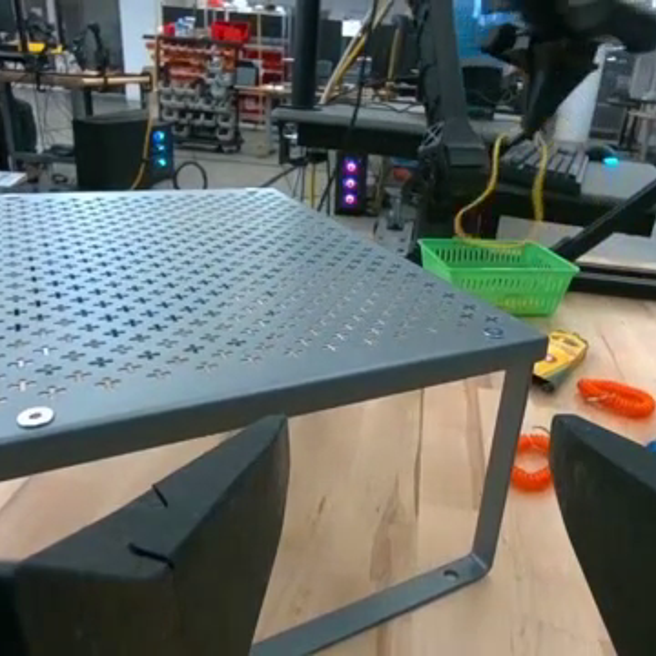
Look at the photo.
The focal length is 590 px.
[request] To center the gripper on the grey stand @ (334, 627), go left or right?
[reply] left
[request] vertical offset, wrist-cam image, gripper line to the grey stand @ (334, 627)
(in centimeters) Number only. Count down as positive.
[reply] 16.0
[request] Along the direction of approach, how far does the grey stand @ (334, 627) lie ahead of the tips (centimeters)? Number only.
[reply] 10.7
